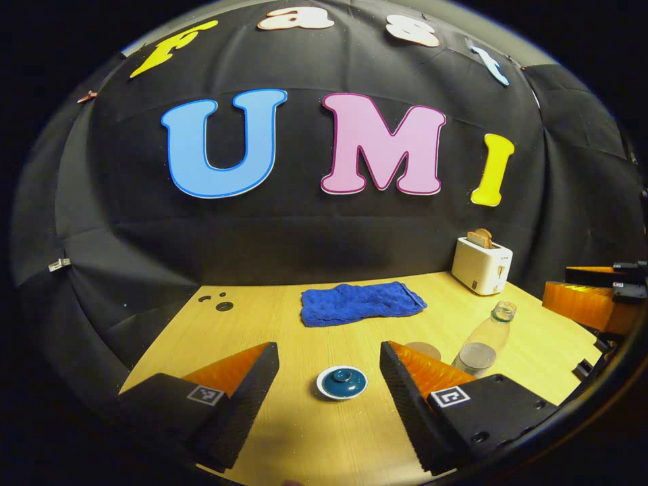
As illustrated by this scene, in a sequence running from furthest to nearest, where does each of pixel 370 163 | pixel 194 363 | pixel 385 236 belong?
1. pixel 385 236
2. pixel 370 163
3. pixel 194 363

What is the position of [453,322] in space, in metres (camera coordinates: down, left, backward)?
(0.234, -0.334, -0.457)

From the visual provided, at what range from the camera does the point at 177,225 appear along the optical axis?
0.527 meters

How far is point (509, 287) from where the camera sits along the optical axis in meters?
0.578

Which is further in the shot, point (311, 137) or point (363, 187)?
point (363, 187)

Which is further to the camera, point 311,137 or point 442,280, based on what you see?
point 442,280

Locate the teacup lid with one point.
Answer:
[342, 383]

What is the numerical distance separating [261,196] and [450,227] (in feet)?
1.989

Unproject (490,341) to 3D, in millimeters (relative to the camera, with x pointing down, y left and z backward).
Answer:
(143, -213, -189)

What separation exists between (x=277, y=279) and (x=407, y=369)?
2.027ft

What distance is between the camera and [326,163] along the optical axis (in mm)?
510

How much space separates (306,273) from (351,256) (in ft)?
0.499

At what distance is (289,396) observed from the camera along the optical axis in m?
0.283

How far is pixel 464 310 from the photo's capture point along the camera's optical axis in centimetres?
50.0

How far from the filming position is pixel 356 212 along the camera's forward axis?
1.937 feet

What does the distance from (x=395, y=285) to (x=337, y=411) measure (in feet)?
1.465

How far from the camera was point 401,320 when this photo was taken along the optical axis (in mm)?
508

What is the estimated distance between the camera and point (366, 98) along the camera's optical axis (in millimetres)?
429
